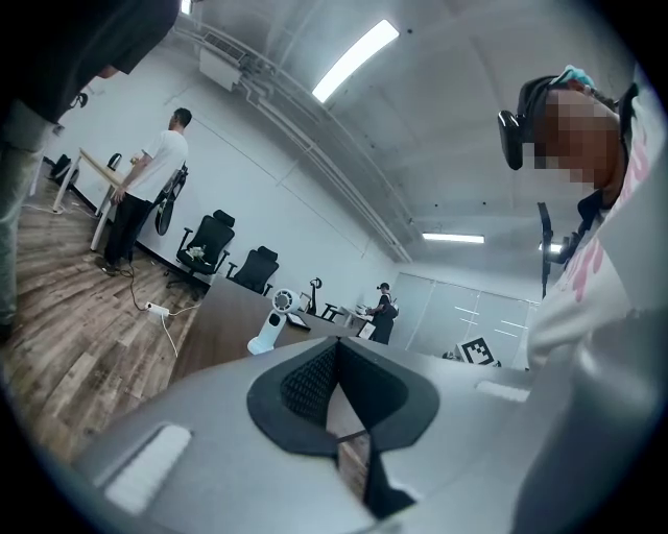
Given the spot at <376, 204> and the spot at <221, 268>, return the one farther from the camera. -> That's the spot at <376, 204>.
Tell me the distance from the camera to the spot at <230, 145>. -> Its depth is about 1.92 m.
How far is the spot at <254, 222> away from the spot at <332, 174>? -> 1.58 m
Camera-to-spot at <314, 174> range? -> Around 2.88 m.
